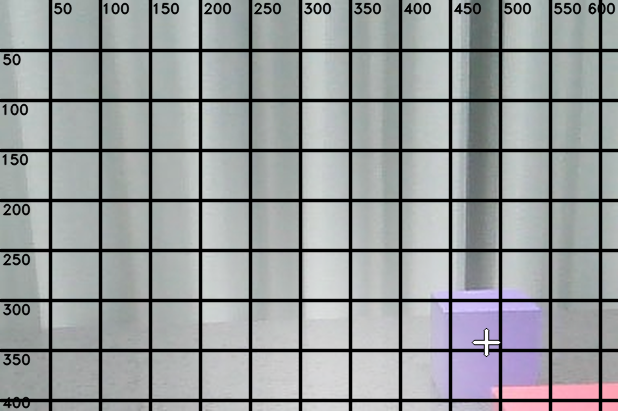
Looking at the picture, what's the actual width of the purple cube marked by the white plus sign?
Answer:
Approximately 2.8 in.
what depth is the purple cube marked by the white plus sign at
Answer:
Approximately 19.7 in.
